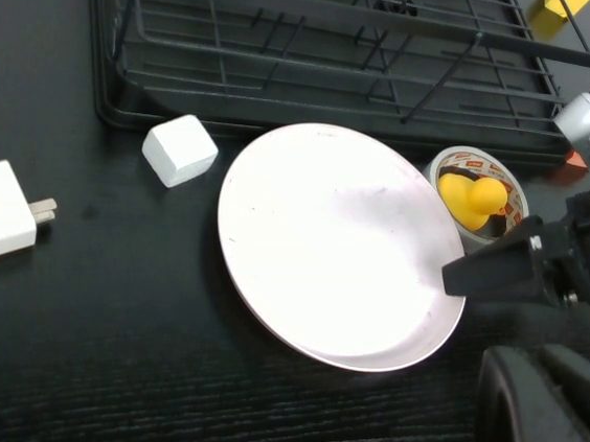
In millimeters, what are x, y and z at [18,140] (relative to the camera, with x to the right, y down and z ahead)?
(-175, -51, 401)

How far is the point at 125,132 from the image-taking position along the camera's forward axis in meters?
0.44

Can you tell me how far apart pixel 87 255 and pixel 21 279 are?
0.04m

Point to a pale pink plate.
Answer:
(334, 249)

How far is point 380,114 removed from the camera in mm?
504

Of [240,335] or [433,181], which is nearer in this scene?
[240,335]

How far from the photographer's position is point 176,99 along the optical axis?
437 millimetres

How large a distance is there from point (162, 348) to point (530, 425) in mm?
307

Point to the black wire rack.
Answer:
(319, 47)

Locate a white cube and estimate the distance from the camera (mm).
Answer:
[181,148], 414 mm

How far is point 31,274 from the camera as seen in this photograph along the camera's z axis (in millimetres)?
359

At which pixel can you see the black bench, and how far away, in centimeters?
[78,372], 34.2 centimeters

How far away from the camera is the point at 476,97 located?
582 millimetres

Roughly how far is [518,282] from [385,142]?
168 millimetres

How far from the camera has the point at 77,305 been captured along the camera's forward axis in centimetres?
36.0

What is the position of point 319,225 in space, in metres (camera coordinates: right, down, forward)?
(0.018, 0.003, 0.453)

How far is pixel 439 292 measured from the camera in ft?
1.50

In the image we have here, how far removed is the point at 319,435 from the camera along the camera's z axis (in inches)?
14.82

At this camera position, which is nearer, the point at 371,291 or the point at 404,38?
the point at 371,291

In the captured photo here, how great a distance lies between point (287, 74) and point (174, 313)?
226 millimetres

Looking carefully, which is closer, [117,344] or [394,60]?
[117,344]

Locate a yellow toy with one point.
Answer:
(472, 195)
